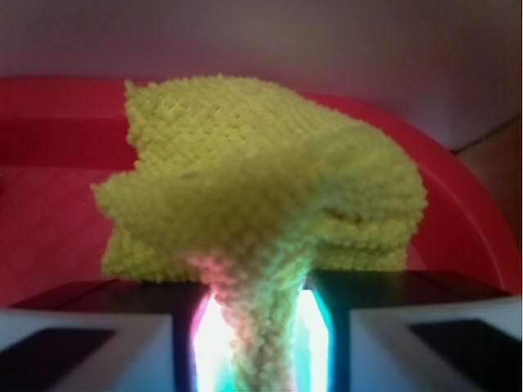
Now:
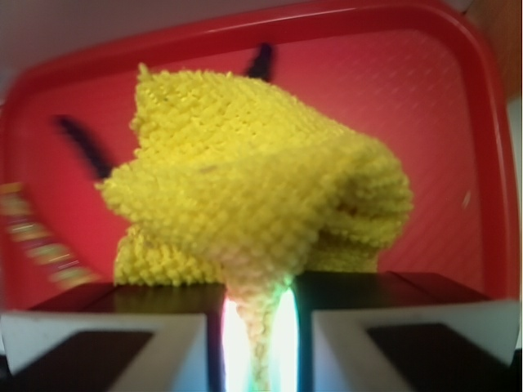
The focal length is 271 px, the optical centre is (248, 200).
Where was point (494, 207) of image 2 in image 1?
out of view
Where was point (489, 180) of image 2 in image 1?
out of view
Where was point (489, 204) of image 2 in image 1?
out of view
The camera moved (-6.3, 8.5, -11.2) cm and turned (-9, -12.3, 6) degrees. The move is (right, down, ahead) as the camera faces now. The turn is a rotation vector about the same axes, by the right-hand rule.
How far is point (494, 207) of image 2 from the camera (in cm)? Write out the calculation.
Same point in image 1: out of view, so can't triangulate
Depth by eye: about 16.1 cm
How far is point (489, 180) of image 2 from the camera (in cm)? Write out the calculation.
Same point in image 1: out of view, so can't triangulate
Depth by eye: about 16.4 cm
